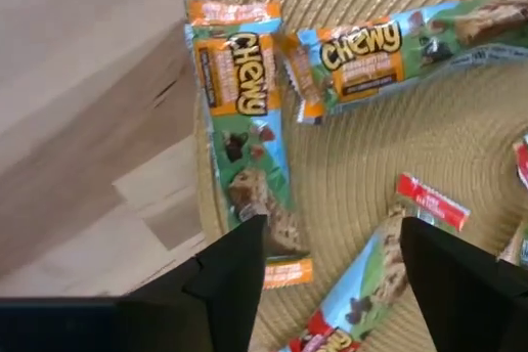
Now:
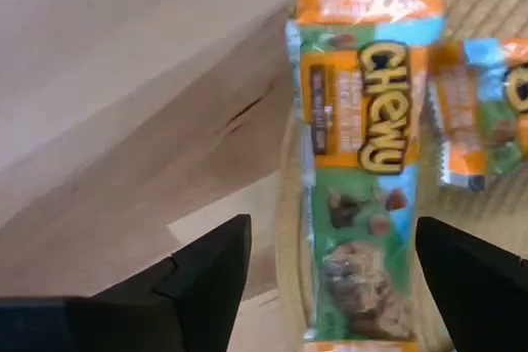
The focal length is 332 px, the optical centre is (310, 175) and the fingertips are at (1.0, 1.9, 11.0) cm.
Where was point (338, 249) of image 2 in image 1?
[236, 178]
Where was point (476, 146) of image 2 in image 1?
[317, 98]
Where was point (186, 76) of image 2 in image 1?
[123, 66]
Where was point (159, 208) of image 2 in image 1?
[105, 169]
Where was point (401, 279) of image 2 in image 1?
[284, 197]
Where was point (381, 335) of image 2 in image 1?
[278, 247]
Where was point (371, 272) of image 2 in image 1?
[260, 191]
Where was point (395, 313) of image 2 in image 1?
[284, 226]
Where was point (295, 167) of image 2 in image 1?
[202, 127]
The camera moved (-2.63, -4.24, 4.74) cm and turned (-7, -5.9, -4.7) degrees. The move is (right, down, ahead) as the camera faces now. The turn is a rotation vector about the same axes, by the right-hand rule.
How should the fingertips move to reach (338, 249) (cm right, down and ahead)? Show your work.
Match in image 1: (236, 178)
Lens distortion: small
With the camera's turn undone = (236, 178) rotated by (7, 5.9, 4.7) degrees = (272, 133)
Disparity in y = 133 - 249 = -116 px
Pixels from centre = 133 - 175 = -42 px
Depth = (focal length * move down - pixels from centre * move ahead) / disparity = (332 * (-4.24) - (-42) * 4.74) / (-116) = (-1407.68 - (-199.08)) / (-116) = -1208.6 / (-116) = 10.4 cm
Right of the camera = (x - centre x) * depth / focal length = (338 - 310) * 10.4 / 332 = 0.9 cm
Down from the camera = (y - centre y) * depth / focal length = (249 - 175) * 10.4 / 332 = 2.3 cm
Offset = (right, down, depth) - fingertips = (0.9, 2.3, 10.4) - (1.0, 1.9, 11.0) = (-0.1, 0.4, -0.6) cm
Would the fingertips close on that exact spot? yes
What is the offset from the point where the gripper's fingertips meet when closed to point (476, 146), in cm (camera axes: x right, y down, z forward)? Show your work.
Match in image 1: (317, 98)
Lens distortion: small
With the camera's turn undone = (317, 98) rotated by (7, 5.9, 4.7) degrees = (361, 55)
Disparity in x = 361 - 476 = -115 px
Pixels from centre = 361 - 310 = 51 px
Depth = (focal length * move right - pixels from centre * move ahead) / disparity = (332 * (-2.63) - 51 * 4.74) / (-115) = (-873.16 - 241.74) / (-115) = -1114.9 / (-115) = 9.7 cm
Right of the camera = (x - centre x) * depth / focal length = (476 - 310) * 9.7 / 332 = 4.8 cm
Down from the camera = (y - centre y) * depth / focal length = (146 - 175) * 9.7 / 332 = -0.8 cm
Offset = (right, down, depth) - fingertips = (4.8, -0.8, 9.7) - (1.0, 1.9, 11.0) = (3.8, -2.7, -1.3) cm
Would the fingertips close on that exact spot? no
